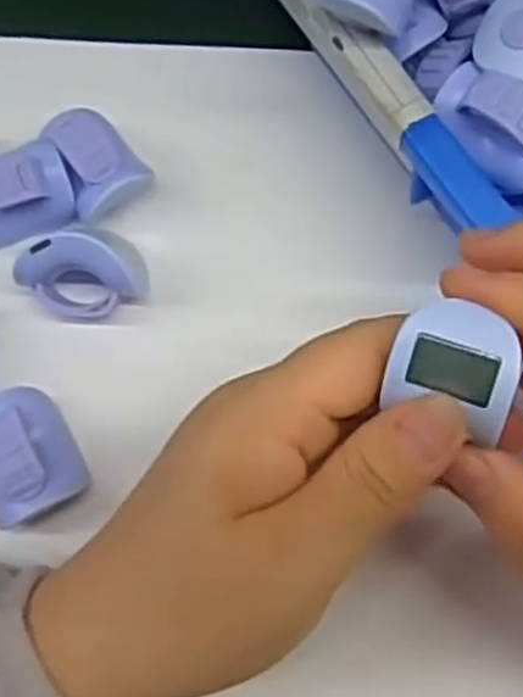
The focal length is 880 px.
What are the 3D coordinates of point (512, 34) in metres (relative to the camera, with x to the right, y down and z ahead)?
(0.076, -0.095, 0.257)

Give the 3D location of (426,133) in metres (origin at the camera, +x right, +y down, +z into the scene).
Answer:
(0.048, -0.063, 0.252)

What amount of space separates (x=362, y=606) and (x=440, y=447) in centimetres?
10.1

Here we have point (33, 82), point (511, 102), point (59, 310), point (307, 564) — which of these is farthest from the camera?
point (33, 82)

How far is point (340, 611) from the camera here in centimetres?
28.8

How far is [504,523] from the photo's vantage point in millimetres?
212

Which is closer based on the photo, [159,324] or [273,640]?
[273,640]

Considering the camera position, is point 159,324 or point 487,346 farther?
point 159,324

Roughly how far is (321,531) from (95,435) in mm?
121

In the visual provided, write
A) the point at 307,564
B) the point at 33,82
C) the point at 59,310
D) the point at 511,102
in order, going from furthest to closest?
the point at 33,82 > the point at 59,310 > the point at 511,102 > the point at 307,564

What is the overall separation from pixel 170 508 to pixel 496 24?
17.3 centimetres

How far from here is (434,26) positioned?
11.02 inches

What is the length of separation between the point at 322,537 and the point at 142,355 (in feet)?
0.409

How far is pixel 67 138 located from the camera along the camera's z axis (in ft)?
0.976

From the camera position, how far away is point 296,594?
0.202m

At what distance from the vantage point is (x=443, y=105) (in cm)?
26.2

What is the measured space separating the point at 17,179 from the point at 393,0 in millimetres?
134

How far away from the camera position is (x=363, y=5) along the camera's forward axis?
245 millimetres

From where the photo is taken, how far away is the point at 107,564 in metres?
0.222

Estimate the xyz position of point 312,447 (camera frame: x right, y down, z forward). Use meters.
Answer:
(0.013, 0.024, 0.216)

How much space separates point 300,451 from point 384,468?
0.82 inches

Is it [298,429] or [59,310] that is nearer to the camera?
[298,429]

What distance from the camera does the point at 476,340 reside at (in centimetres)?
20.6
